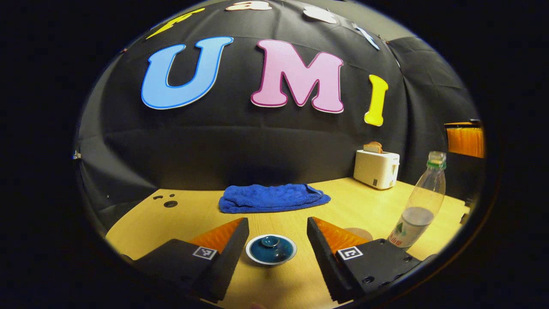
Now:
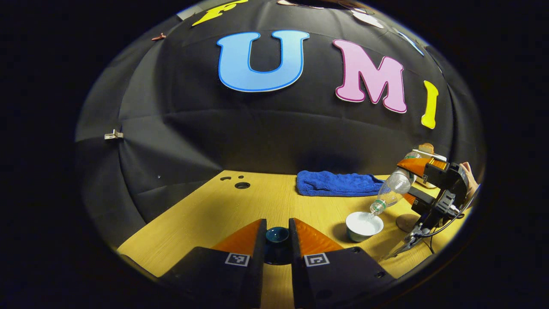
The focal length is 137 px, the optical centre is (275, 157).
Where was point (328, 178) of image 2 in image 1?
[255, 192]
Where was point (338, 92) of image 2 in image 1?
[253, 98]
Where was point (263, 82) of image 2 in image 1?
[176, 97]
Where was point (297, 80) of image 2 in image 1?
[208, 90]
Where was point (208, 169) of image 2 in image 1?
[144, 188]
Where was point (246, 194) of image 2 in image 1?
[172, 213]
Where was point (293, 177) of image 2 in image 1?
[221, 194]
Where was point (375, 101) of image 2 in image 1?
[301, 103]
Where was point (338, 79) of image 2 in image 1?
[256, 84]
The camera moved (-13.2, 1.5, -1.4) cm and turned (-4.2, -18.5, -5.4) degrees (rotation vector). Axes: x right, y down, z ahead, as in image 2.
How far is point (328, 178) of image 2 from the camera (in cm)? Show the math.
In image 1: (255, 192)
Lens distortion: too large to triangulate
Depth by eye ≈ 48.4 cm
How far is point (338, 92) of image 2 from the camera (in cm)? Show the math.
In image 1: (253, 98)
Lens distortion: too large to triangulate
Depth by eye ≈ 38.1 cm
